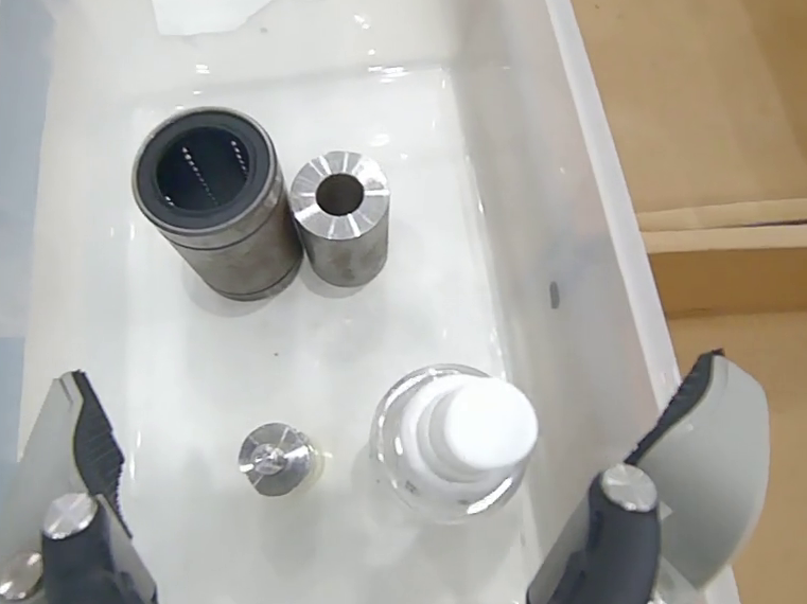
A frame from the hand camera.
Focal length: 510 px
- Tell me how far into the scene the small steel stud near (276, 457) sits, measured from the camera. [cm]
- 17.2 cm
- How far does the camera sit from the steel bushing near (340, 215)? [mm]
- 209 mm
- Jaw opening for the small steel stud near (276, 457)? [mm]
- 25 mm
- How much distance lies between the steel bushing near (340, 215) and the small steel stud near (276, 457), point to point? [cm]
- 10.0 cm
